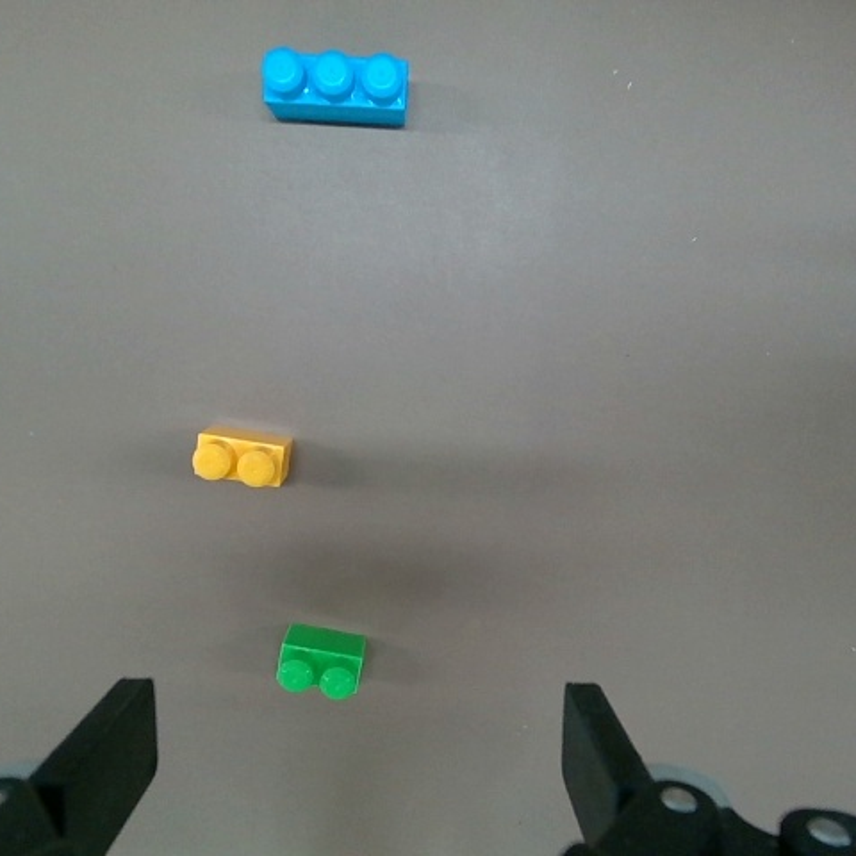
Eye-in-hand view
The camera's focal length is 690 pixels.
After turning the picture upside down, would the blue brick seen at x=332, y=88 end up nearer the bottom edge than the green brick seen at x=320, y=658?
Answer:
Yes
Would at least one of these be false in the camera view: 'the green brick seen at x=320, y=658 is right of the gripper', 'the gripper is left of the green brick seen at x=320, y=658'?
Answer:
Yes
